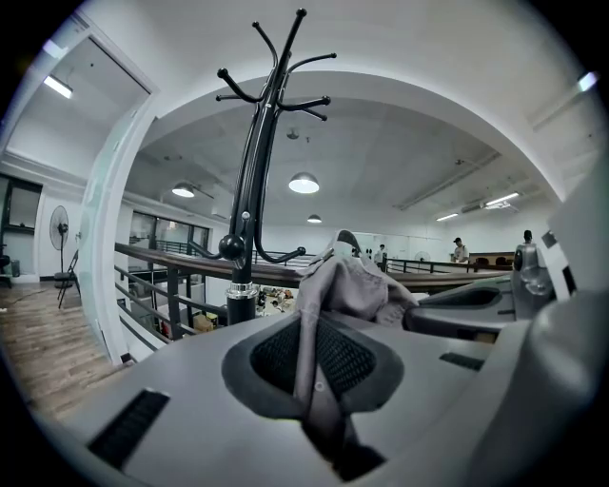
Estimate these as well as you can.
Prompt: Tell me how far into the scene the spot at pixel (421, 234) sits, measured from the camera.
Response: I'd estimate 5.34 m.

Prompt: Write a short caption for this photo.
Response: Coat rack by a railing indoors

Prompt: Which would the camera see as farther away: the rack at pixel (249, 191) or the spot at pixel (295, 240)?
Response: The more distant is the spot at pixel (295, 240).

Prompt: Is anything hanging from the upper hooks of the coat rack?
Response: No, the upper hooks are empty.

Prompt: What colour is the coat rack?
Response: Black

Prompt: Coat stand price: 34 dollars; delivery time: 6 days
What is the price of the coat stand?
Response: 34 dollars

